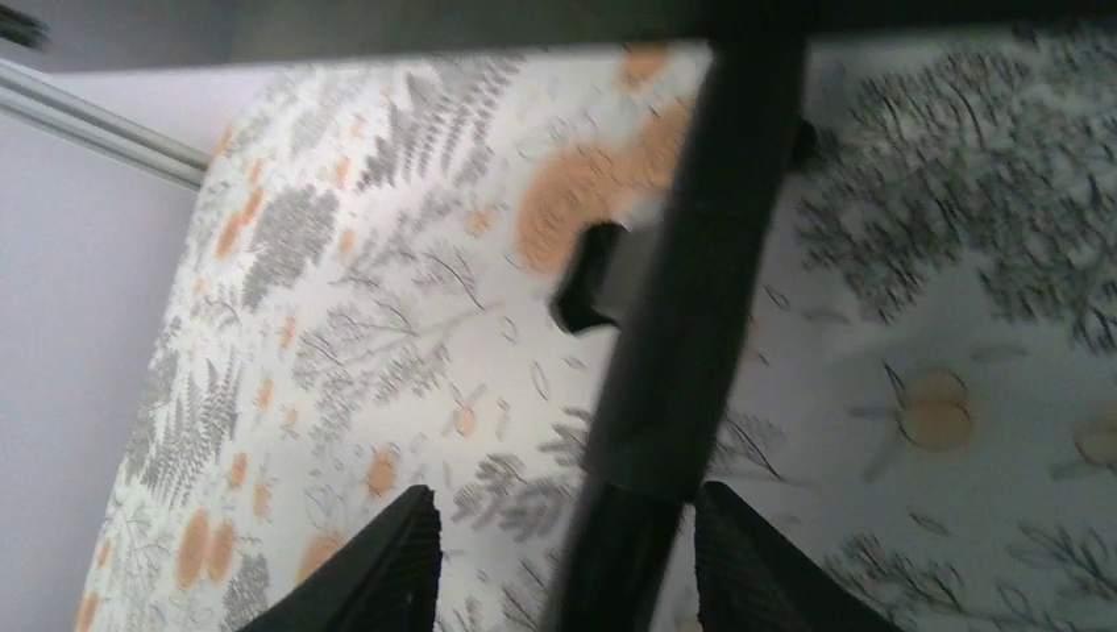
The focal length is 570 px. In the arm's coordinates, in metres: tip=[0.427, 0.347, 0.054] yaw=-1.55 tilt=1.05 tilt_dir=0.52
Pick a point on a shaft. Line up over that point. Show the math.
Shaft: at (698, 263)
Spot straight below the gripper: (572, 522)
Offset right in the picture: about 0.030 m
Offset up in the picture: about 0.037 m
Picture right, in the arm's axes = (cos(yaw), sin(yaw)) = (cos(-1.55), sin(-1.55)) = (0.021, -1.000)
Picture up, in the arm's axes = (-sin(yaw), cos(yaw)) = (1.000, 0.021)
Move = offset right * picture right + offset up * picture up = 0.030 * (0.021, -1.000) + 0.037 * (1.000, 0.021) = (0.038, -0.029) m
Target = tip + move = (0.427, 0.347) + (0.038, -0.029) = (0.465, 0.318) m
Length of the move = sqrt(0.038^2 + (-0.029)^2) = 0.048 m
Lined up before moving (within 0.02 m)? 0.048 >= 0.02, so no
